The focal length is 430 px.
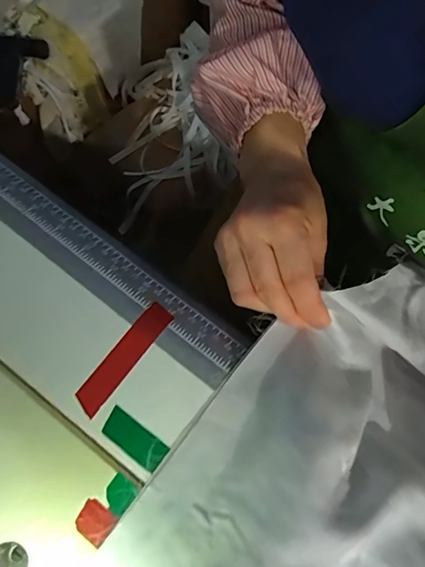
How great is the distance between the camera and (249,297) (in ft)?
0.920

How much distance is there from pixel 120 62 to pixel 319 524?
2.152 ft

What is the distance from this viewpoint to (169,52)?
0.690 metres

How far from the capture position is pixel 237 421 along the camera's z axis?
0.267 meters

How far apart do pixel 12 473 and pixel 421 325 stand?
30.2 cm

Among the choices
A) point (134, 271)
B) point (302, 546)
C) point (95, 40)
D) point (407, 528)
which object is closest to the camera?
point (302, 546)

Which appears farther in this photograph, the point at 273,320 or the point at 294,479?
the point at 273,320

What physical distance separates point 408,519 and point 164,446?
0.143 meters

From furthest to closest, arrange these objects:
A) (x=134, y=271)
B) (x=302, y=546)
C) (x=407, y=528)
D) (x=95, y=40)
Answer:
1. (x=95, y=40)
2. (x=134, y=271)
3. (x=407, y=528)
4. (x=302, y=546)

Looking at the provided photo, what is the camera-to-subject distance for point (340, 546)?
0.230m

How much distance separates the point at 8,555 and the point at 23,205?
21.3 cm

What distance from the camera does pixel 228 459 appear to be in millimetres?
261

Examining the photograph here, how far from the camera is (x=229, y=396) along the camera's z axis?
0.272m

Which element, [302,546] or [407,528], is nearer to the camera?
[302,546]

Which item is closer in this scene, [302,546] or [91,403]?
[302,546]

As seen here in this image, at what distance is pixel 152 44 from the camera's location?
682 mm

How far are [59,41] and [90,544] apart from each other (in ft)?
1.871

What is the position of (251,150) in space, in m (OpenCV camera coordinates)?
(0.030, -0.103, 0.326)

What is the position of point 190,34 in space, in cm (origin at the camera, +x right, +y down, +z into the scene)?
(-3.6, -40.8, 67.6)

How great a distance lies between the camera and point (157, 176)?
0.651m

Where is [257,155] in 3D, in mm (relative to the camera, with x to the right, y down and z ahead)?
(35, -98, 321)

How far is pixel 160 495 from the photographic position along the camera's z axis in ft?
0.845

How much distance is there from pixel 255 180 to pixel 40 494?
0.240m
